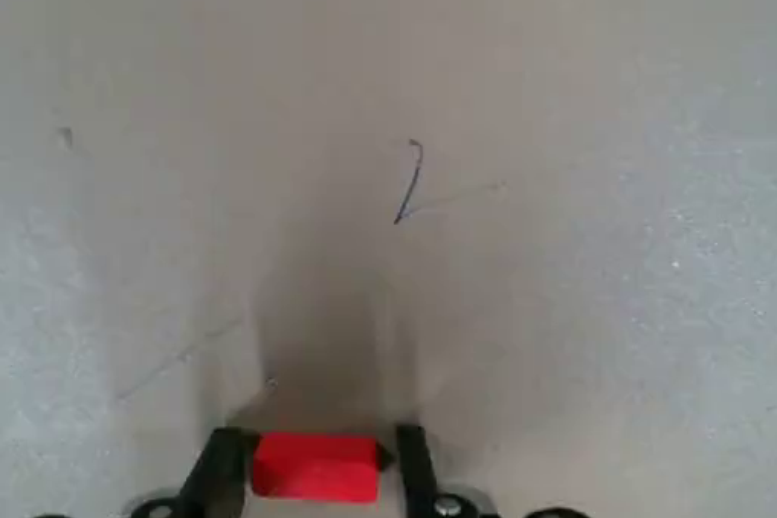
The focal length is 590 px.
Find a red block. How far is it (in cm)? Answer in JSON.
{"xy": [325, 468], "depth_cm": 14.3}
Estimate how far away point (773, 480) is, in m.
0.148
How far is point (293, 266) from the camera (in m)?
0.146
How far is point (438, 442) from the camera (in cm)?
15.2
